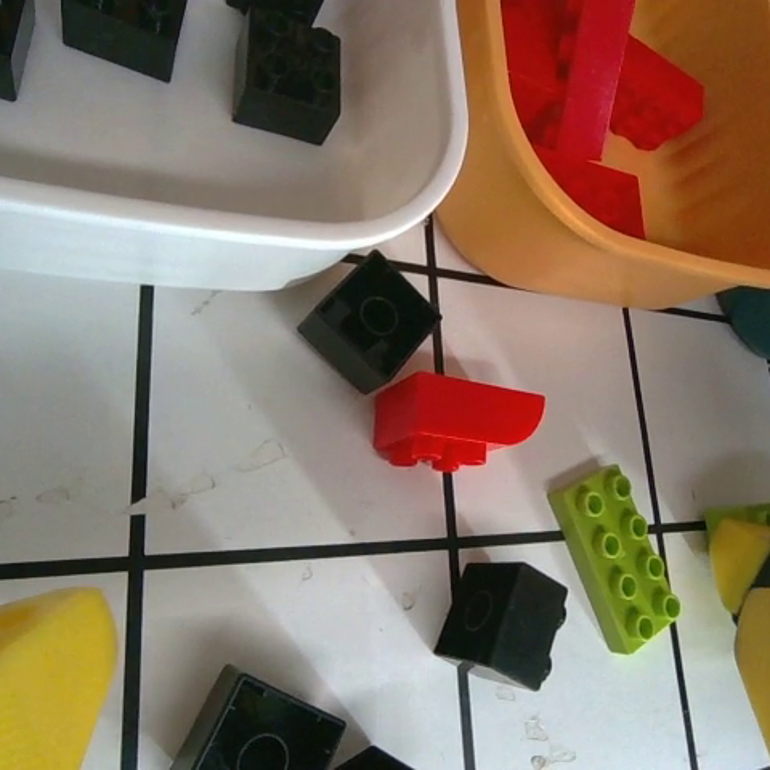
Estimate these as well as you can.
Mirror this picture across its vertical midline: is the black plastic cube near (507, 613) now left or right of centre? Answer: left
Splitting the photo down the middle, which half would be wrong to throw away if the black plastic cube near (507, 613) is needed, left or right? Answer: right
